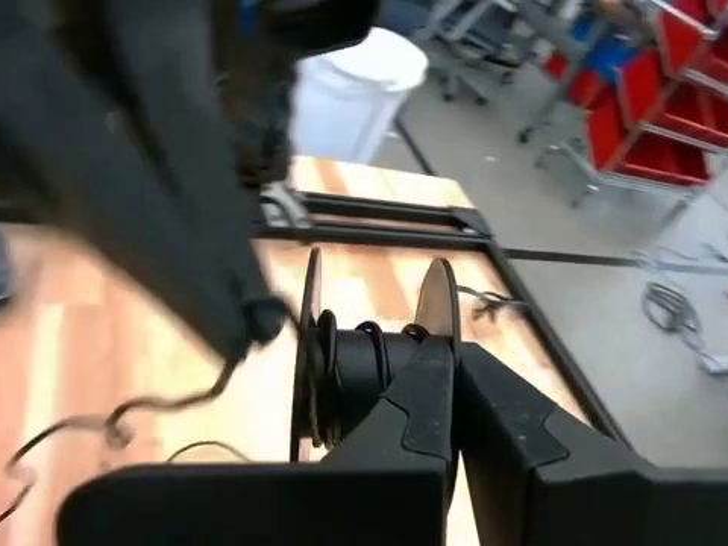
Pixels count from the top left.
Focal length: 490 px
If I'm looking through this camera, how far away is the spot at x=665, y=100 (m)?
2.6 metres.

Distance from camera to the spot at x=648, y=35: does it exceed 4.8 metres? (yes/no)
No.

Checking: how far is the spot at x=358, y=193 from my camera right now (m)?
0.7 metres.

Depth comparison between the spot at x=657, y=112 and the spot at x=546, y=106: which is farther?
The spot at x=546, y=106.

how far is the spot at x=648, y=35 from the spot at x=546, y=106 in real life
In m, please.
0.7 metres.

What depth does the camera see the spot at x=44, y=260 at (m)?
0.5 metres.

